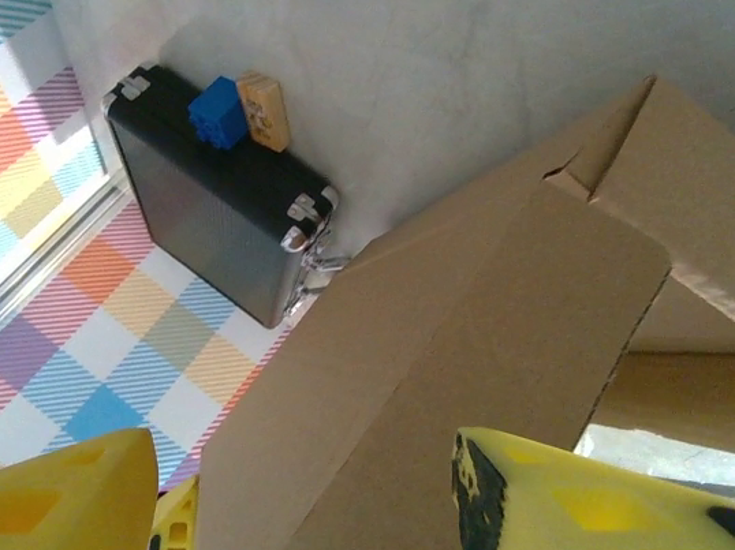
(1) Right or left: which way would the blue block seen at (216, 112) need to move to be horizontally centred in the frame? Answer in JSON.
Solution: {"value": "right"}
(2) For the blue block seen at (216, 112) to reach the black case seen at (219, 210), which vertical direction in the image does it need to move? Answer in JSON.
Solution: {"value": "down"}
